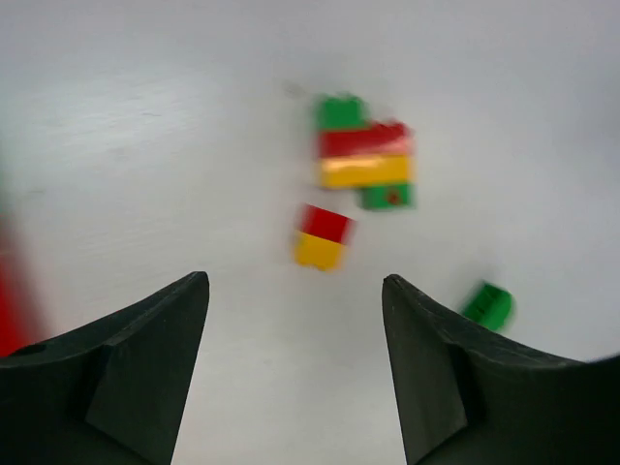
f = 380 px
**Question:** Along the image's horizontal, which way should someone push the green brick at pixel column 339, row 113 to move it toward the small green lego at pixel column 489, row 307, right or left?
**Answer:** right

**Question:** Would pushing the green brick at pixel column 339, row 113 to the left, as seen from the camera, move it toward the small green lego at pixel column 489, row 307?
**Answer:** no

